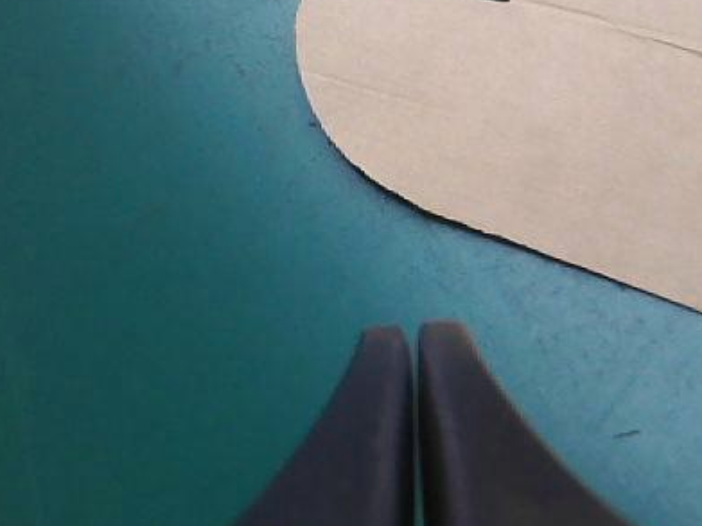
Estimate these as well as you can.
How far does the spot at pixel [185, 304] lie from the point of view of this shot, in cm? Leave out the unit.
38.1
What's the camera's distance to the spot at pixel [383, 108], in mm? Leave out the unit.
378
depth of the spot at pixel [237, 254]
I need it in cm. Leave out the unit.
38.0
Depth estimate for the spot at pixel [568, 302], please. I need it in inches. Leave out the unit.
13.0
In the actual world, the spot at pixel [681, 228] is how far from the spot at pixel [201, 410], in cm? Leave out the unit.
19.8
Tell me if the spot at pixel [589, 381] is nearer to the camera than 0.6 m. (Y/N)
Y
